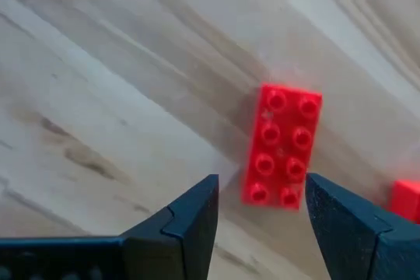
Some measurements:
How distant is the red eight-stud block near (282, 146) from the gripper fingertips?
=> 2.8 cm
